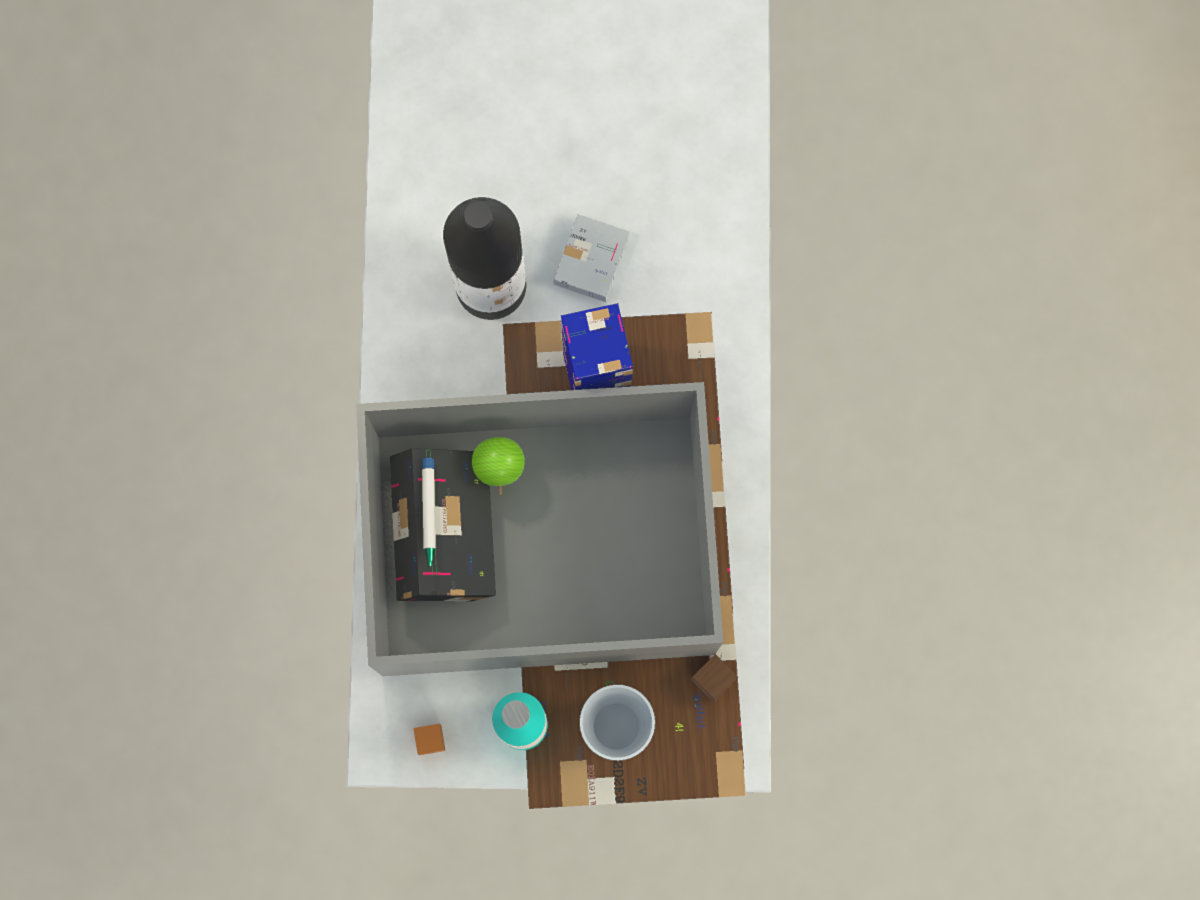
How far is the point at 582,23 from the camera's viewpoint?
2.753 meters

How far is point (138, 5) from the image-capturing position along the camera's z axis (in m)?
3.629

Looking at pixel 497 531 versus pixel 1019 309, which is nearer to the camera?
pixel 497 531

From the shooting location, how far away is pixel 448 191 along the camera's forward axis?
2.714 m

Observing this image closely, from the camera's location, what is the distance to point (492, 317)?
2.673 m

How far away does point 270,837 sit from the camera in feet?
11.127

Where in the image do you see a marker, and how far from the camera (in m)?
[428, 509], 2.523 m

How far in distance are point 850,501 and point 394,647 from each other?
3.616 feet

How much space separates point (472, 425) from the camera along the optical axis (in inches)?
103.04

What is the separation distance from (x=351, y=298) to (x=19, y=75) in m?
0.676

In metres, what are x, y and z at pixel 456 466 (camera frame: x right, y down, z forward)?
(-0.170, 0.020, 2.577)

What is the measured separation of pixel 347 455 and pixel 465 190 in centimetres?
88.4

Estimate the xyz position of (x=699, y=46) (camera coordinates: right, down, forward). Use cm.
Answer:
(12.6, -51.0, 274.8)

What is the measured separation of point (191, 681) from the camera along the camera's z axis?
3.433 meters

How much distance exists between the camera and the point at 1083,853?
339.2 centimetres

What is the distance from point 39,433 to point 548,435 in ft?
3.913

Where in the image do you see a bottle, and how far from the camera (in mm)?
(485, 257), 2438 mm

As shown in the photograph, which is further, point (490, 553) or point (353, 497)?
point (353, 497)

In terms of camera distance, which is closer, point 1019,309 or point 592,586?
point 592,586
